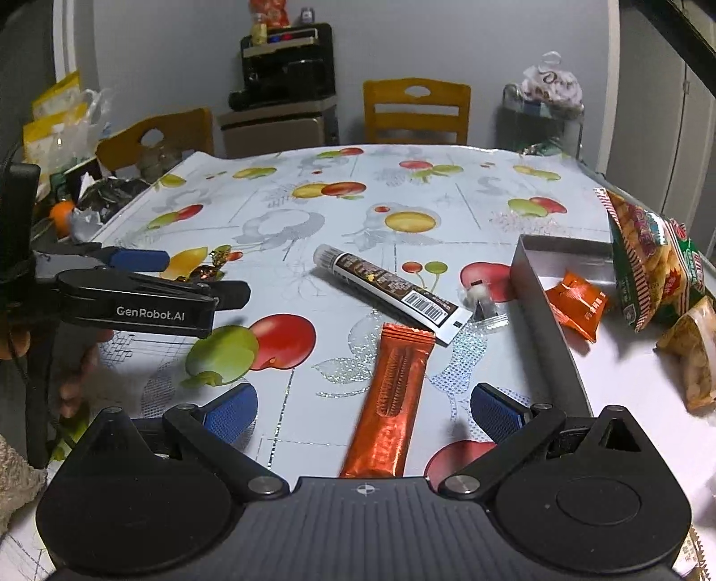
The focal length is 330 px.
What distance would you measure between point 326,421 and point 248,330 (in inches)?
3.81

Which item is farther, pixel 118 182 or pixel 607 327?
pixel 118 182

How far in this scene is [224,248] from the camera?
0.328 metres

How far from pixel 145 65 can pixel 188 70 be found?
311 millimetres

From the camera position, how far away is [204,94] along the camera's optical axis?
124.3 cm

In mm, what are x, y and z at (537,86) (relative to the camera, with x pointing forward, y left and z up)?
(955, -667, 850)

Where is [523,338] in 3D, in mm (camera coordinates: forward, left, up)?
(207, -107, -22)

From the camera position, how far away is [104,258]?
0.191 meters

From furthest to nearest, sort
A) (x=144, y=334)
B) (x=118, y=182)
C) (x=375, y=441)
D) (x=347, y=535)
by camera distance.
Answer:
(x=118, y=182) → (x=144, y=334) → (x=375, y=441) → (x=347, y=535)

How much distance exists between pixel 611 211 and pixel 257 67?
147.0 centimetres

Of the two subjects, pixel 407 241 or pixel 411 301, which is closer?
pixel 411 301

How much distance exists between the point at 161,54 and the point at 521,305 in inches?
75.75

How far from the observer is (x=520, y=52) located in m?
1.021

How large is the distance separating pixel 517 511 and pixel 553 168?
0.654 meters

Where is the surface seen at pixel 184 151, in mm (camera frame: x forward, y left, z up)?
(622, 412, 354)

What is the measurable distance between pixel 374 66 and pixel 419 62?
19.5 cm

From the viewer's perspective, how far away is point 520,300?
231 millimetres

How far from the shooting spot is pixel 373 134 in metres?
1.218

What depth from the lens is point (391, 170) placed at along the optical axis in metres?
0.499

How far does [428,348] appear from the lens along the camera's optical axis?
194 mm

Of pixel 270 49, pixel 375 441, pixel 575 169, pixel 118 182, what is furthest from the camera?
pixel 270 49

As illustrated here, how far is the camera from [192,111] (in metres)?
0.607

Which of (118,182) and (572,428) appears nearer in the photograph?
(572,428)
